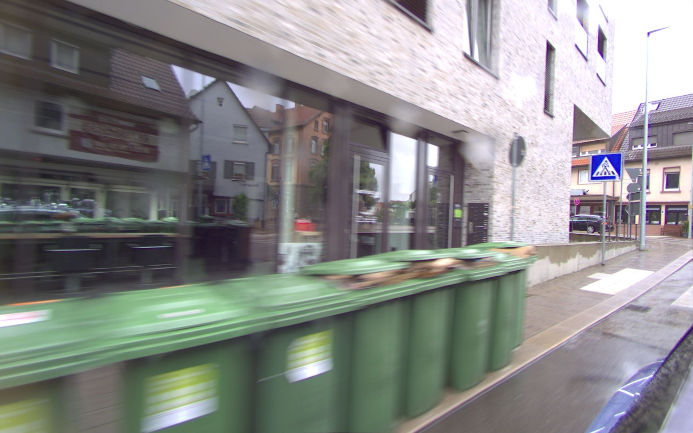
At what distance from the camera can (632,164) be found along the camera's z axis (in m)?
33.1

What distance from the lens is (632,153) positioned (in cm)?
3308

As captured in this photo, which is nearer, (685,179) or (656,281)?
(656,281)

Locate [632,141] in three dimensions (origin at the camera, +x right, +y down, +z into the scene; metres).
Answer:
(27.00, -6.30, 33.22)

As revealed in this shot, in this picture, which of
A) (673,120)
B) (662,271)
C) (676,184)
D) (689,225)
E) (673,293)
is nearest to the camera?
(673,293)

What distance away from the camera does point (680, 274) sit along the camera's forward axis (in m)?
8.66

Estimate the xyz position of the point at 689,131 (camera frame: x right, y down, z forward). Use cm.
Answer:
(2861, -641, 2945)

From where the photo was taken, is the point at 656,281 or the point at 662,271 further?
the point at 662,271

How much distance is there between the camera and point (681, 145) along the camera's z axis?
29502 mm

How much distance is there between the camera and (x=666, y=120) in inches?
1207

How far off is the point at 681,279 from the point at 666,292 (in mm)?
1969

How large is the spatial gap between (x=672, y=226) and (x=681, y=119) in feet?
28.3

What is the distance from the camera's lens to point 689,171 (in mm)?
28797

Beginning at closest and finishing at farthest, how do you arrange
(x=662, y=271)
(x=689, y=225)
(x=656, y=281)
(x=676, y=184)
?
(x=656, y=281), (x=662, y=271), (x=689, y=225), (x=676, y=184)

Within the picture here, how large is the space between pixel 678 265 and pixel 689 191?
1052 inches

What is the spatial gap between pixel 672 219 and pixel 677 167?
4.12 meters

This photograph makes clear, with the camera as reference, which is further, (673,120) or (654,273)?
(673,120)

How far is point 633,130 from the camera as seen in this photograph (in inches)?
1343

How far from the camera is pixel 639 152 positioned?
3259 centimetres

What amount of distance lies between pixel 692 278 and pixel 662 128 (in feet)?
102

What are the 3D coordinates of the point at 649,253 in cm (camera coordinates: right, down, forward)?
(1043, 133, 1213)

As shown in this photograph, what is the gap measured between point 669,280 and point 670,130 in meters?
32.3

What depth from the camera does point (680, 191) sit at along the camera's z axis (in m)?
29.2
